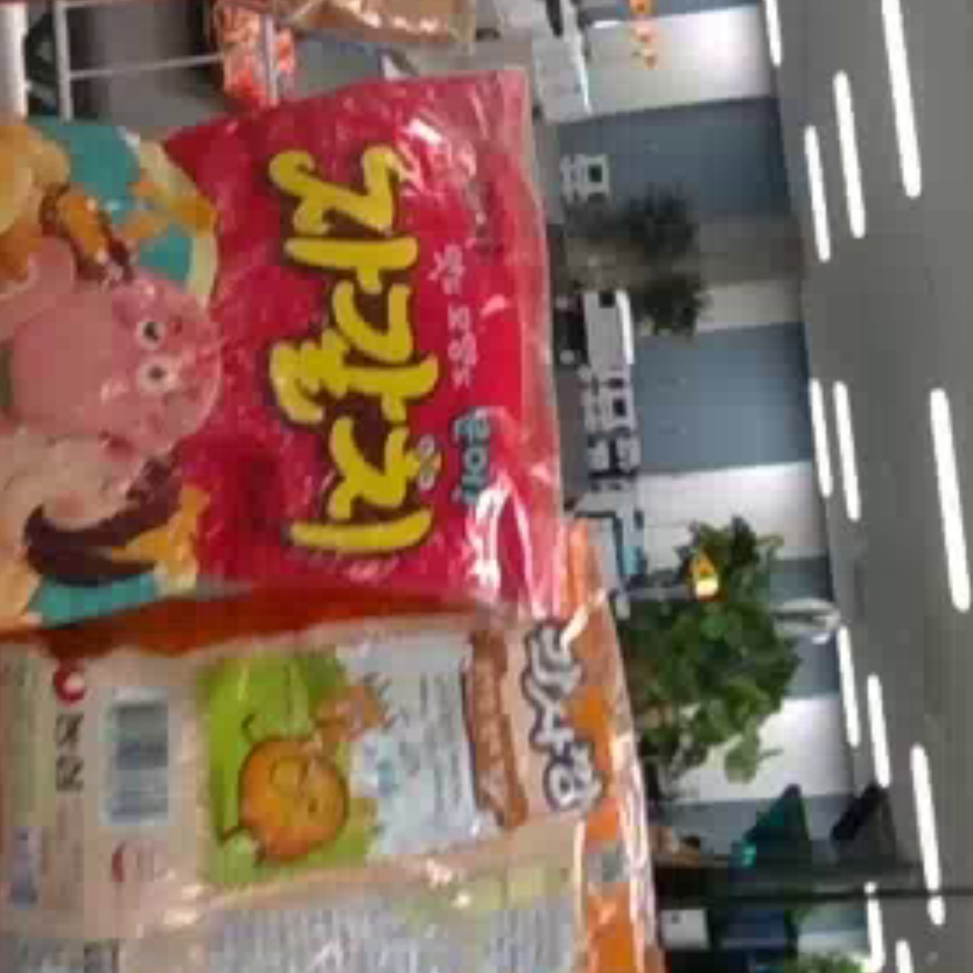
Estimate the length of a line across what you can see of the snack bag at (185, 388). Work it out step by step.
Real size ≈ 13.4 cm
Edge pixels: (178, 137), (192, 585)
Size in pixels = √((192 - 178)² + (585 - 137)²) = 448 px
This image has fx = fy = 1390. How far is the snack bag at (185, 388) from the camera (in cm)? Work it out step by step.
Depth = focal length · real size / size in pixels = 1390 · 13.4 / 448 = 41.6 cm
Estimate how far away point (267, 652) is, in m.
0.411
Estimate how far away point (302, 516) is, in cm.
39.0
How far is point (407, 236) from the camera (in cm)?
41.7
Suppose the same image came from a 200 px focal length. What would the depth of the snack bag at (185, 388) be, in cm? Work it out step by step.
Depth = focal length · real size / size in pixels = 200 · 13.4 / 448 = 6.0 cm
